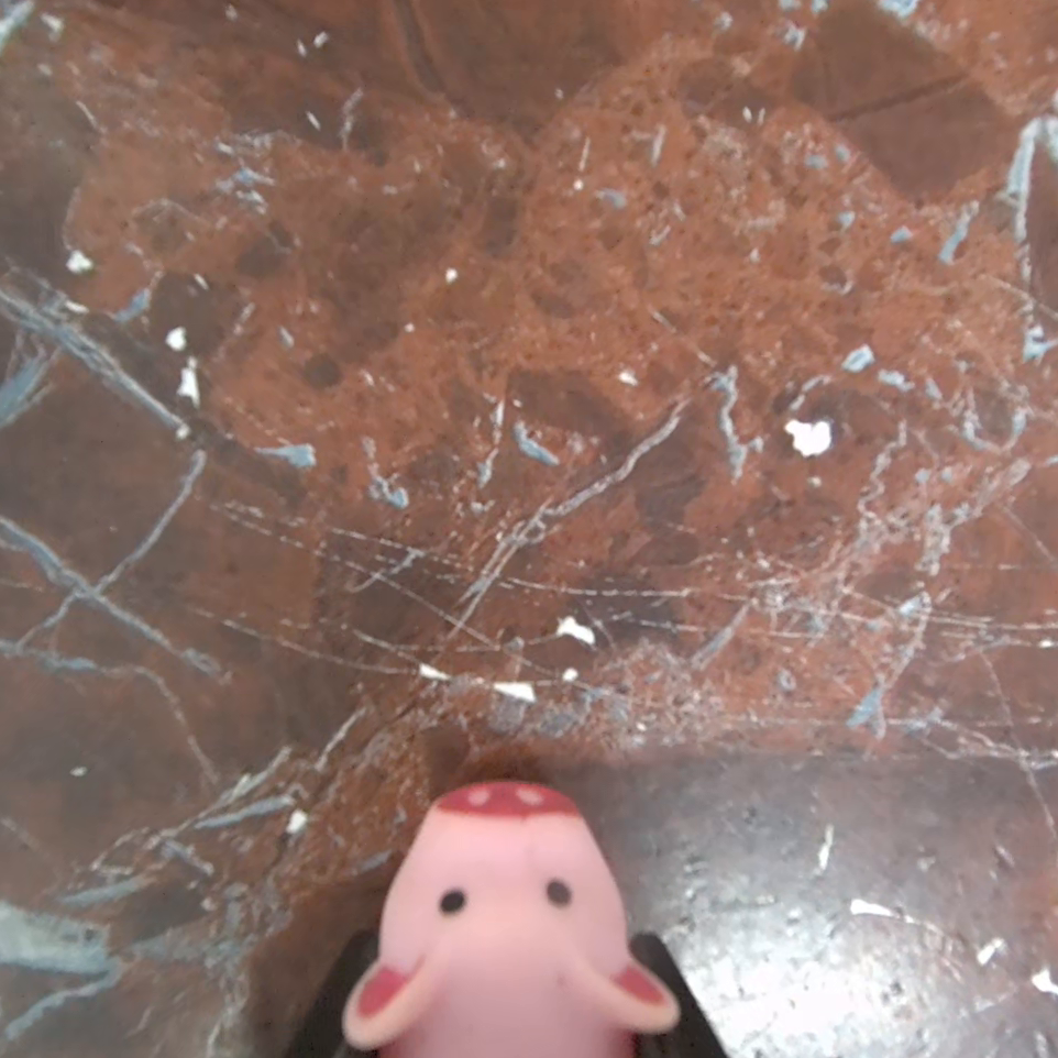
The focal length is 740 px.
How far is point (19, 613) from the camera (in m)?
0.096
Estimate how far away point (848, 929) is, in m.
0.105
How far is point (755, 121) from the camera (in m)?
0.106
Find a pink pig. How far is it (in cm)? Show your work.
Position in the image: (503, 999)
Opposite edges: (366, 974), (633, 1047)
Apparent size = sqrt((633 - 366)**2 + (1047 - 974)**2) = 277 px
Actual size ~ 2.9 cm
Distance from the camera = focal length * actual size / apparent size = 740 * 2.9 / 277 = 7.7 cm
